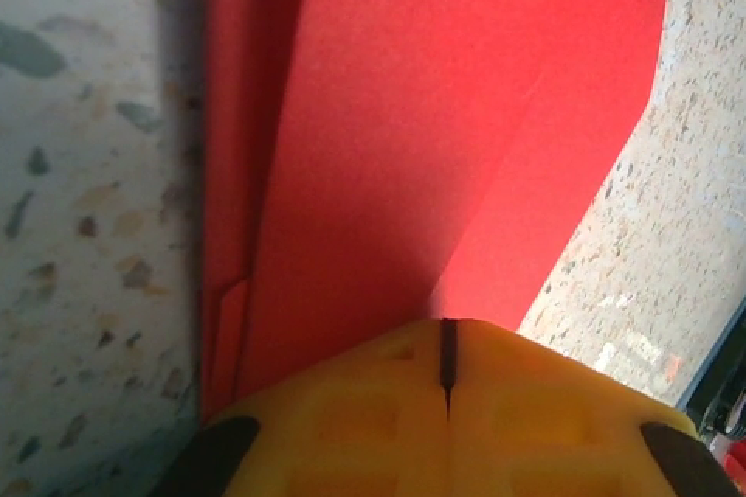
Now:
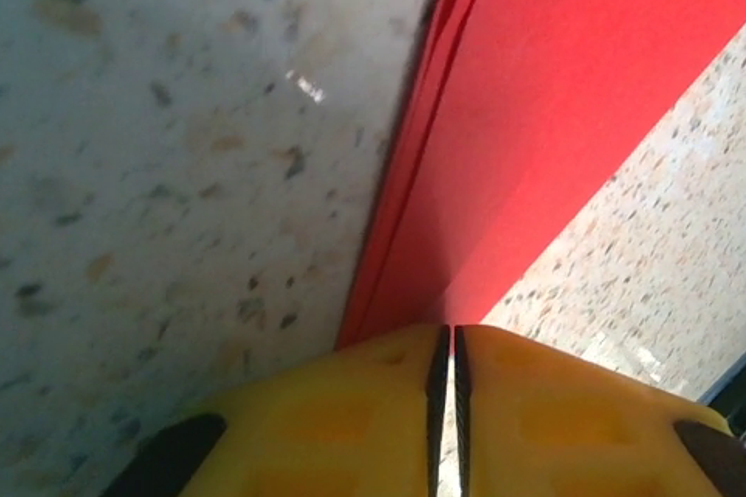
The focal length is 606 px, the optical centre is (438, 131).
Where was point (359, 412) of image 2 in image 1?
on the gripper
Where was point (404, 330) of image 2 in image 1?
on the gripper
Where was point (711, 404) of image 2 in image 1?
[698, 387]
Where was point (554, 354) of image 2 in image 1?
on the gripper
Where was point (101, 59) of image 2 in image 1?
out of view
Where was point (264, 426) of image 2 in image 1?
on the gripper
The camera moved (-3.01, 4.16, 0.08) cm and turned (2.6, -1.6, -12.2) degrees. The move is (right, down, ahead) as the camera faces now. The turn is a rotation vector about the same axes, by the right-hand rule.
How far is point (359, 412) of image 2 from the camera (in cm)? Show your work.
In image 1: it moves with the camera, so can't triangulate
Depth: about 6.6 cm
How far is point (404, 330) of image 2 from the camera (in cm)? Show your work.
In image 1: it moves with the camera, so can't triangulate
Depth: about 8.4 cm
